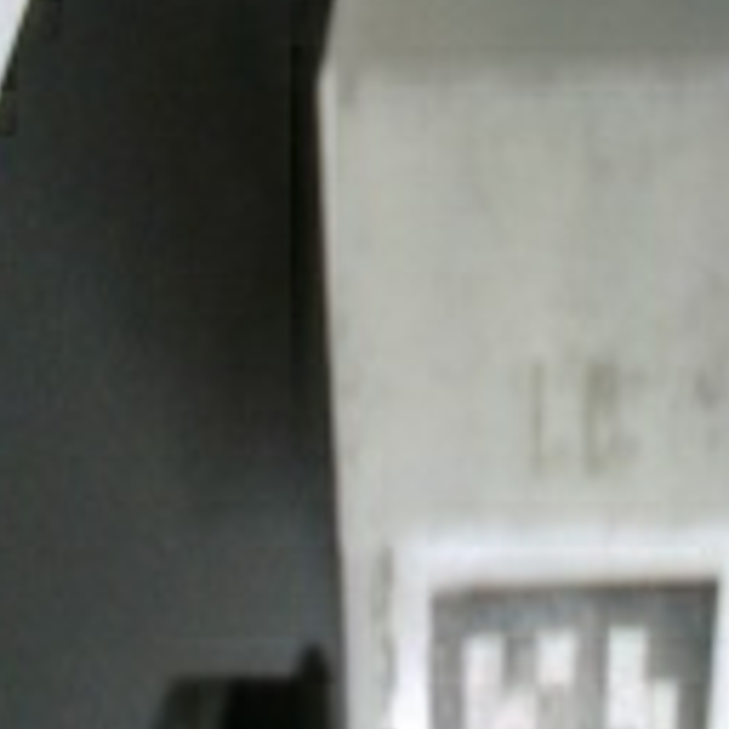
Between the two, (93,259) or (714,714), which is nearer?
(714,714)

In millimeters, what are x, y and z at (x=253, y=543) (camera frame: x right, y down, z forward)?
(-12, 11, 99)

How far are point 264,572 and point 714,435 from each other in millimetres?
57

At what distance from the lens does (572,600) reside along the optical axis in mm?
59

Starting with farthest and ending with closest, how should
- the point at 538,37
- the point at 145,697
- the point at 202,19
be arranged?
1. the point at 145,697
2. the point at 202,19
3. the point at 538,37

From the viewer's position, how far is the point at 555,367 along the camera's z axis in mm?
54

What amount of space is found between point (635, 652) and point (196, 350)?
0.050 meters

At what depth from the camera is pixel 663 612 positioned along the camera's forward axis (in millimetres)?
59

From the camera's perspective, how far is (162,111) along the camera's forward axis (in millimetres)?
87

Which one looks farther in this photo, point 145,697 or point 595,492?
point 145,697

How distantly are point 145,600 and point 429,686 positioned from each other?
0.161 feet

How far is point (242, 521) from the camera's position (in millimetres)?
99

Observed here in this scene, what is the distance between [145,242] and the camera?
0.297ft

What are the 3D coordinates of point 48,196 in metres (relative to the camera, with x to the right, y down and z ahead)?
(-0.030, -0.009, 0.090)

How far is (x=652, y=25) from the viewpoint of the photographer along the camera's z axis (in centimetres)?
5.3

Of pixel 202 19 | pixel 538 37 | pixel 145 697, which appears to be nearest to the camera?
pixel 538 37

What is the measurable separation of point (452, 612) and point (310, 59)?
1.45 inches

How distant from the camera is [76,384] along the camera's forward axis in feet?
0.312

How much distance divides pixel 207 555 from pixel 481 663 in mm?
46

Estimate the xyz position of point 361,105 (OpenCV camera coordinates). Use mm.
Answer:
(0, -8, 51)

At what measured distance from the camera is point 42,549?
10.1 cm

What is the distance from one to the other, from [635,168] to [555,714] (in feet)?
0.075

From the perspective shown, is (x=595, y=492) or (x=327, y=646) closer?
(x=595, y=492)
